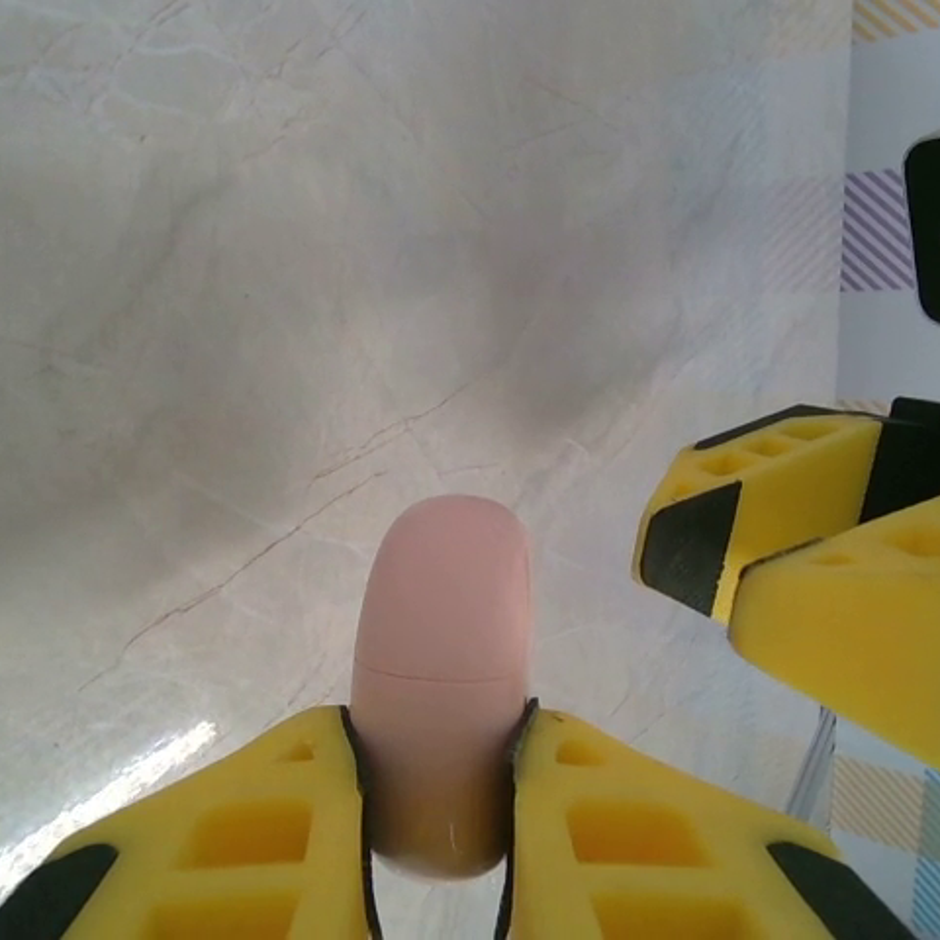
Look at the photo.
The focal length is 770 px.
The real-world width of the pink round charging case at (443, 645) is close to 1.9 centimetres.
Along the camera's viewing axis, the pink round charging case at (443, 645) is 8.2 centimetres out.
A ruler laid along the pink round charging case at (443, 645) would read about 4.3 centimetres.
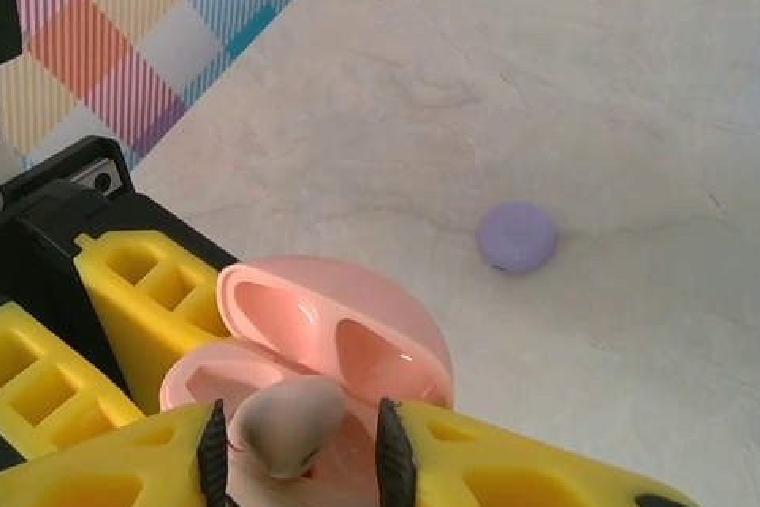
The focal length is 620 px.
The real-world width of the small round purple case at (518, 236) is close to 5.1 centimetres.
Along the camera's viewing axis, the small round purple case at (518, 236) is 39.9 centimetres out.
